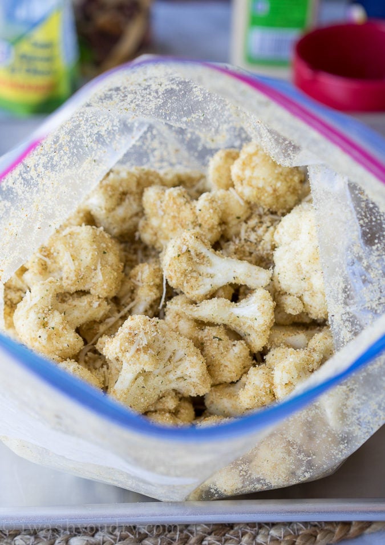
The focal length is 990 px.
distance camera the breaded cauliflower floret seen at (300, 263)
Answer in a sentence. It's roughly 491 mm from the lens.
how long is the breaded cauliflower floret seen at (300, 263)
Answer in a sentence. I'd say 55 mm.
